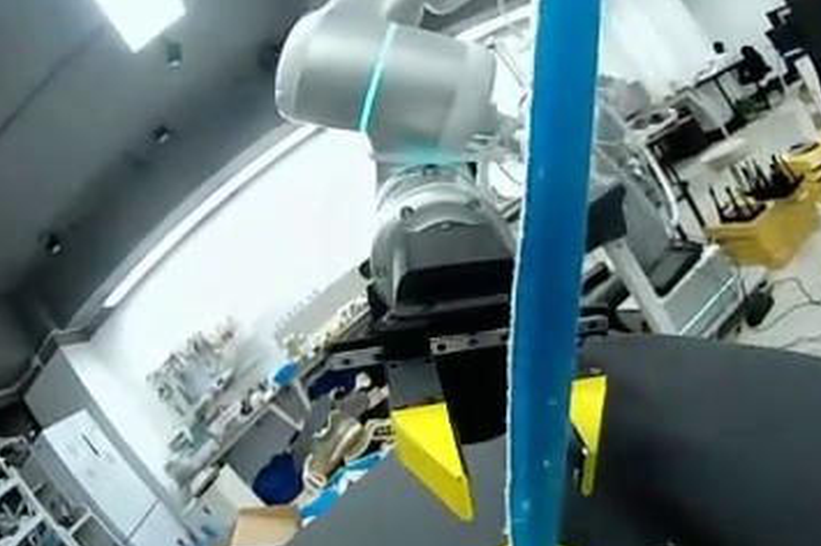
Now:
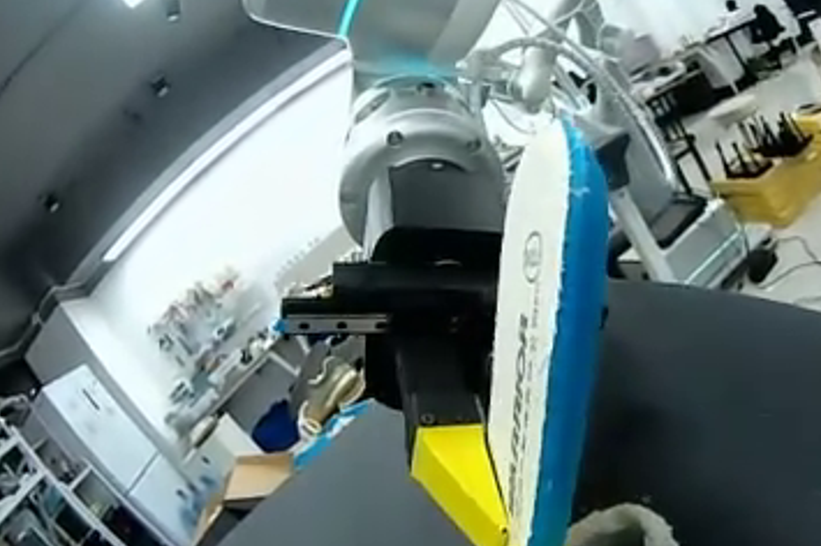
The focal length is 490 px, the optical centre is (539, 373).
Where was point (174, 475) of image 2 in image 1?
[174, 524]
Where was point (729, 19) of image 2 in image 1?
[717, 62]
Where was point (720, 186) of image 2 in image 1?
[715, 231]
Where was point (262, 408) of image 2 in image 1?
[262, 460]
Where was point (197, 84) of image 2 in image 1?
[197, 132]
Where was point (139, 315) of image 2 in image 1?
[139, 363]
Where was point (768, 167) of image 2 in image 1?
[762, 210]
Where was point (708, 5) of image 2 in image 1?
[696, 49]
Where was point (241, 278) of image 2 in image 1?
[241, 329]
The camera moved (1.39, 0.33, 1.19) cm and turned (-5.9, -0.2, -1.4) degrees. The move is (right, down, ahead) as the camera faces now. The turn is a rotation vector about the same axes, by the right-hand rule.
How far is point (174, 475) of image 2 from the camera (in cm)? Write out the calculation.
Match in image 1: (174, 524)
Lens distortion: too large to triangulate
Depth ~ 339.0 cm
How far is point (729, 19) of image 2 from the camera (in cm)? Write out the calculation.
Match in image 1: (717, 62)
Lens distortion: too large to triangulate
Depth ~ 437.1 cm
